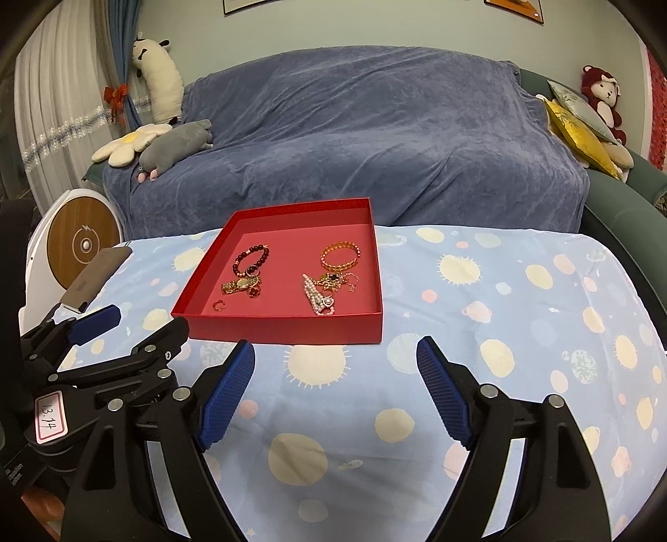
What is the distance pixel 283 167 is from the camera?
2.672 ft

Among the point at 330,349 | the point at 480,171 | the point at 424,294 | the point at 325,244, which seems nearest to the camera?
the point at 330,349

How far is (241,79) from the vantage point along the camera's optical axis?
111.2 centimetres

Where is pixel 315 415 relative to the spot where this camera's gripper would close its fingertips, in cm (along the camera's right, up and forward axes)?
(-1.8, -9.5, 7.9)

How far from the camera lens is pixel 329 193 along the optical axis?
2.693 feet

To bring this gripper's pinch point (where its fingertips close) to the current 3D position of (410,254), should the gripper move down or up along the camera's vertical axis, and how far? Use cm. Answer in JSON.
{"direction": "up", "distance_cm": 6.0}

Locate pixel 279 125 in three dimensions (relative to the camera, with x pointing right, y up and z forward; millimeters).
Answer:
(-263, 698, 1073)

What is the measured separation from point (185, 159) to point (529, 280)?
1.379 metres

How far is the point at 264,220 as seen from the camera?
43.9 cm

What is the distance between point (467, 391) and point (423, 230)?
37.0 cm

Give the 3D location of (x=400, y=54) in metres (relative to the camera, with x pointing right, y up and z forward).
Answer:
(0.352, 1.140, 0.960)

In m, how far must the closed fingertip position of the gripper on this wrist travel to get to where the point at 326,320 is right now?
0.108

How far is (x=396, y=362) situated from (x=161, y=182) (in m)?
1.166

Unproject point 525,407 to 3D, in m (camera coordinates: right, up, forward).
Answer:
(0.070, -0.050, 0.064)

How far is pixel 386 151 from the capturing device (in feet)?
2.535

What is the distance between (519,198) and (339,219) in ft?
2.383

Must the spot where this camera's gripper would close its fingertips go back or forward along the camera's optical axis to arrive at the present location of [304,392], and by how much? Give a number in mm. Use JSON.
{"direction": "forward", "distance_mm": 97}

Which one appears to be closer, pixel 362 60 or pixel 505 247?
pixel 505 247

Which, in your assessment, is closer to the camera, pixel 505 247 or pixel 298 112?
pixel 505 247

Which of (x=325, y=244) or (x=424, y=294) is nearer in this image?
(x=424, y=294)

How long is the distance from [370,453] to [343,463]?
24 millimetres

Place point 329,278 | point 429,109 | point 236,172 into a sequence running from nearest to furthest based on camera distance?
point 329,278 → point 236,172 → point 429,109

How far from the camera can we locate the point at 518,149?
2.434 feet

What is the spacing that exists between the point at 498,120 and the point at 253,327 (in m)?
1.300

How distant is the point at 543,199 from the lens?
689mm

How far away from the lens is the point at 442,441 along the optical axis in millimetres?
173

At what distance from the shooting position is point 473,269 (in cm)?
32.9
